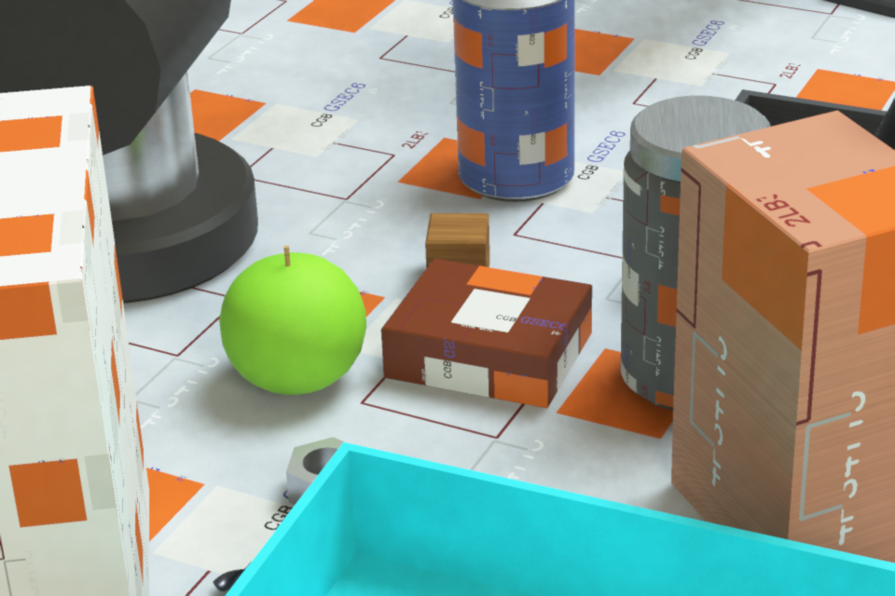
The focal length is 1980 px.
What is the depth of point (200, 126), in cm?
119.8
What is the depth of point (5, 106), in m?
0.767
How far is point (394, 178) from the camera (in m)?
1.133
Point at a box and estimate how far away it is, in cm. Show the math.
Location: (488, 332)
Edges: (393, 313), (581, 348)
Apparent size = sqrt((581 - 393)^2 + (348 - 313)^2) = 191 px
Actual size ≈ 9.4 cm
Depth = focal length * actual size / apparent size = 1980 * 9.4 / 191 = 97.4 cm
